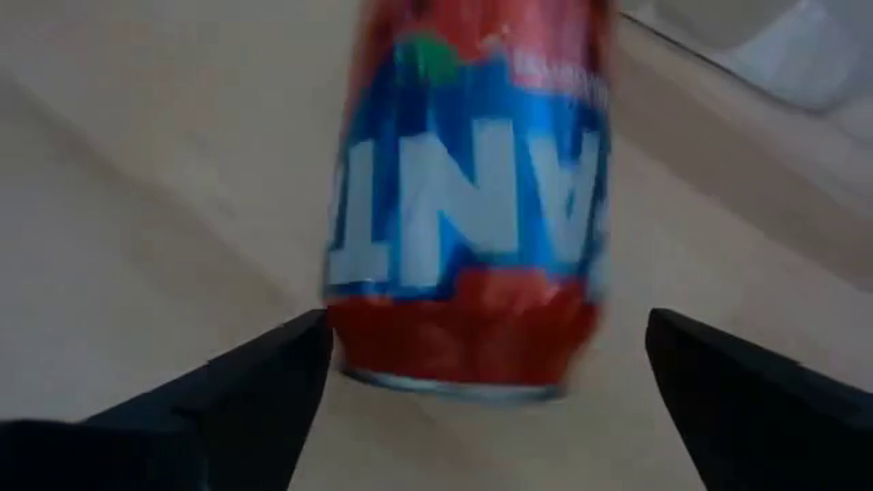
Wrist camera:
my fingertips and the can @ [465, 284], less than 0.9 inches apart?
no
